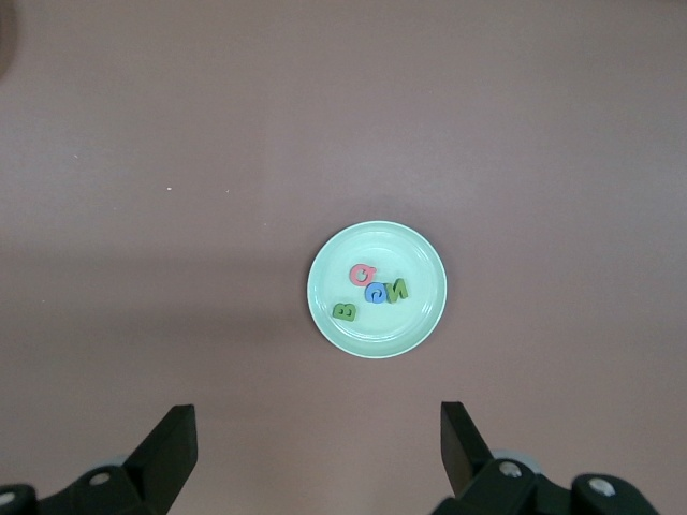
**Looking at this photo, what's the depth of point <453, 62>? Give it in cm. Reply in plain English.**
It's roughly 57.9 cm from the lens.

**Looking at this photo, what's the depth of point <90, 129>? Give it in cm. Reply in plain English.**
It's roughly 56.9 cm from the lens.

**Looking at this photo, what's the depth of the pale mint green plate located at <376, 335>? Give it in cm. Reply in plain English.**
It's roughly 61.5 cm from the lens.

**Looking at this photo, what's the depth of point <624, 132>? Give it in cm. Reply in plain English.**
It's roughly 59.9 cm from the lens.

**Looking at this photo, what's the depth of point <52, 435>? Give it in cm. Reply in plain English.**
It's roughly 61.4 cm from the lens.

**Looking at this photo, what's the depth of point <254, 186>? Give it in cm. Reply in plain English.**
It's roughly 58.7 cm from the lens.

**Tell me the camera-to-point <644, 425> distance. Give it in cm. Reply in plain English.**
65.3 cm.

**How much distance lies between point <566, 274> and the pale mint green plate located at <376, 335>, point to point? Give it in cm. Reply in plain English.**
It comes to 30.0 cm.

